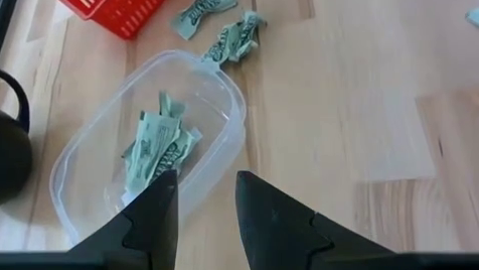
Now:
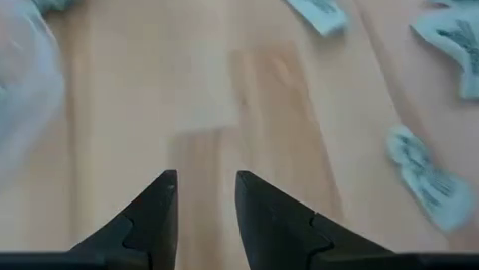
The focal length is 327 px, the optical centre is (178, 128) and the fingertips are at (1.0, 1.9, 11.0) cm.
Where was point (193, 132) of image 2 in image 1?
[379, 181]
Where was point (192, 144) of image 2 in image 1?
[379, 193]
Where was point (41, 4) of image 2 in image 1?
[219, 59]
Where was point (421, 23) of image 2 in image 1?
out of view
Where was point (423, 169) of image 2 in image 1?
out of view
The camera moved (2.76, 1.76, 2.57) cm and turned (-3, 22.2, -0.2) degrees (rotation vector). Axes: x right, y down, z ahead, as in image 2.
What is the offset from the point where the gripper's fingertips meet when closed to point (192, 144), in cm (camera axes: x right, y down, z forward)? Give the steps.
Same point in image 1: (379, 193)
Lens distortion: small
Corrected for the turn = (379, 193) rotated by (3, -22.2, 0.2) degrees = (231, 168)
Parallax in x = 231 − 192 = 39 px
Pixels from centre = 231 − 178 = 53 px
Depth = (focal length × move right − pixels from centre × move ahead) ÷ parallax = (327 × 2.76 − 53 × 2.57) ÷ 39 = (902.52 − 136.21) ÷ 39 = 766.31 ÷ 39 = 19.6 cm
Right of the camera = (x − centre x) × depth ÷ focal length = (192 − 178) × 19.6 ÷ 327 = 0.8 cm
Down from the camera = (y − centre y) × depth ÷ focal length = (144 − 128) × 19.6 ÷ 327 = 1.0 cm
From the fingertips = (right, down, depth) − fingertips = (0.8, 1.0, 19.6) − (1.0, 1.9, 11.0) = (-0.2, -0.9, 8.6) cm
Would closing now pinch that exact spot? no
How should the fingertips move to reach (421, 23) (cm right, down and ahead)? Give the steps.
Same point in image 1: out of view, so can't triangulate
Depth ≈ 19.2 cm
Right of the camera ≈ 14.5 cm
Down from the camera ≈ -6.2 cm
From the fingertips = (right, down, depth) − fingertips = (14.5, -6.2, 19.2) − (1.0, 1.9, 11.0) = (13.5, -8.1, 8.2) cm
Would closing now pinch that exact spot? no
